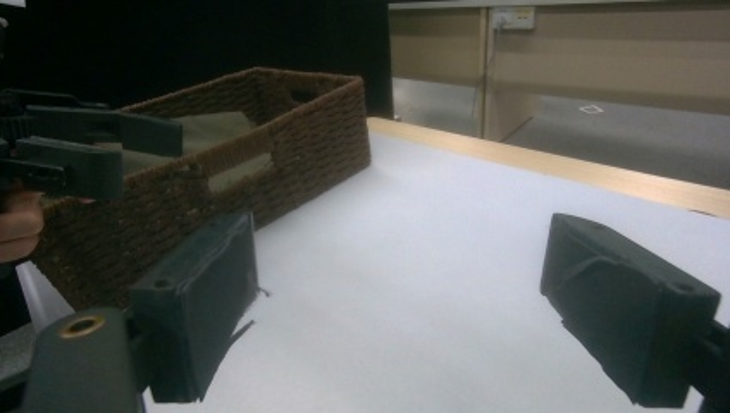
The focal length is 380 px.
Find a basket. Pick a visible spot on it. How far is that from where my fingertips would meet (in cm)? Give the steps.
Where the fingertips would meet: pixel (394, 228), depth ≈ 11.2 cm
Basket: pixel (259, 147), depth ≈ 39.9 cm
Forward = object depth − fingertip depth = 39.9 − 11.2 = 28.7 cm
Right of the fingertips ≈ -12.1 cm
Down from the fingertips ≈ -7.0 cm
Distance = √(forward² + right² + down²) = √(28.7² + (-12.1)² + (-7.0)²) = 31.9 cm
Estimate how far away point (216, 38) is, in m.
1.200
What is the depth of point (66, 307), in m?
0.365
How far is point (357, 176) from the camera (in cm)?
51.6
